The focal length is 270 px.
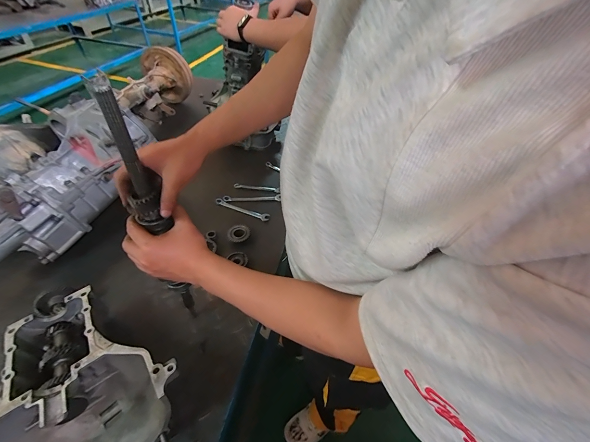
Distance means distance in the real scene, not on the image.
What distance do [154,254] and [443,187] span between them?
0.371m

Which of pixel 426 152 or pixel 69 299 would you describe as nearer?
pixel 426 152

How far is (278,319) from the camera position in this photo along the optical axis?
34.1 centimetres

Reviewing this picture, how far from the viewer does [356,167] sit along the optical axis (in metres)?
0.189

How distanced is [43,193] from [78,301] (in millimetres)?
294

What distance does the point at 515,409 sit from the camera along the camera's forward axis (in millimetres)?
138

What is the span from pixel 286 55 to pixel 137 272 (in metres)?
0.613

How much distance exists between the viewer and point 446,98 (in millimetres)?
133

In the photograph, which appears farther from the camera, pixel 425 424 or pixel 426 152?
pixel 425 424

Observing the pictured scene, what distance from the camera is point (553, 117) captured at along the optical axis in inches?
4.10

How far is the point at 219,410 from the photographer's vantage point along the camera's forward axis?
495mm

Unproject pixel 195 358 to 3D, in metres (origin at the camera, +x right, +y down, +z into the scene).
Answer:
(-0.200, 0.276, 0.553)

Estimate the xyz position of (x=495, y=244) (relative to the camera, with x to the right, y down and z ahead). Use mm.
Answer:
(89, 11, 123)

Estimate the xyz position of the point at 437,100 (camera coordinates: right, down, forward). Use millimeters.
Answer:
(71, -60, 137)

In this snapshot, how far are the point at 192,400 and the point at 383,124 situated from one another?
1.864ft

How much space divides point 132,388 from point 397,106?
0.590 meters

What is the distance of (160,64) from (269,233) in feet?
3.232

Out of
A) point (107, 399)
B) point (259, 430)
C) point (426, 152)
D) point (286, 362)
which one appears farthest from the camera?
point (286, 362)

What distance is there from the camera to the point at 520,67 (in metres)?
0.108

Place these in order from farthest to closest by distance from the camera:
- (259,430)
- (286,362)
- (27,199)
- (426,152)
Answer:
1. (286,362)
2. (259,430)
3. (27,199)
4. (426,152)

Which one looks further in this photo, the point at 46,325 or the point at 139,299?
the point at 139,299

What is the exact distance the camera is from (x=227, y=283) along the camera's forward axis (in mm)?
379

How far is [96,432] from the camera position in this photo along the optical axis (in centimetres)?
46.6
